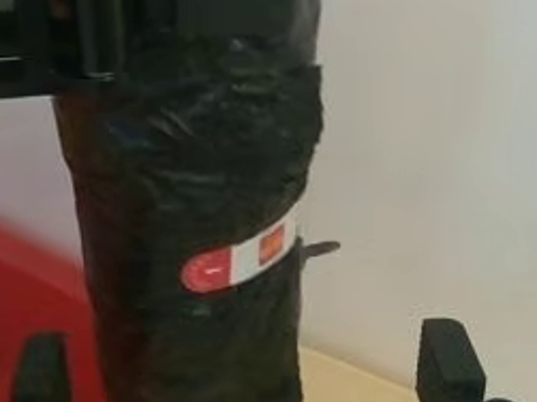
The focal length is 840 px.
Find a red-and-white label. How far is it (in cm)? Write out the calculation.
Location: (225, 268)
Edges: (186, 285), (295, 231)
Span in pixels = sqrt((295 - 186)^2 + (285 - 231)^2) = 122 px
Actual span ≈ 2.2 cm
Distance from the camera = focal length * actual span / span in pixels = 840 * 2.2 / 122 = 15.1 cm
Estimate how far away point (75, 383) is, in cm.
35.9
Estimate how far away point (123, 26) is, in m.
0.122
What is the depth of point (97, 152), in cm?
13.7
